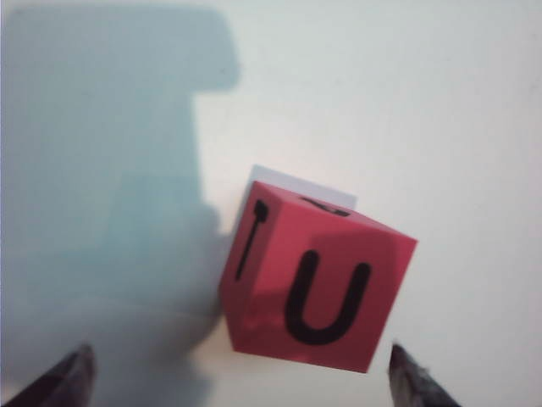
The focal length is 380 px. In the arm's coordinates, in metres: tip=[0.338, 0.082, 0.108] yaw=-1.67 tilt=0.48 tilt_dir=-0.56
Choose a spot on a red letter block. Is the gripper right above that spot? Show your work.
Red letter block: pixel (313, 275)
Spot straight below the gripper: (223, 286)
Offset right in the picture ≈ 0.027 m
Offset up in the picture ≈ 0.011 m
Picture right, in the arm's axes = (cos(yaw), sin(yaw)) = (cos(-1.67), sin(-1.67)) = (-0.099, -0.995)
Picture up, in the arm's axes = (-sin(yaw), cos(yaw)) = (0.995, -0.099)
Move = offset right * picture right + offset up * picture up = 0.027 * (-0.099, -0.995) + 0.011 * (0.995, -0.099) = (0.008, -0.028) m
Goal = tip + move = (0.338, 0.082) + (0.008, -0.028) = (0.346, 0.054) m
Length of the move = sqrt(0.008^2 + (-0.028)^2) = 0.029 m
Lined up (within 0.02 m)? 0.029 >= 0.02, so no
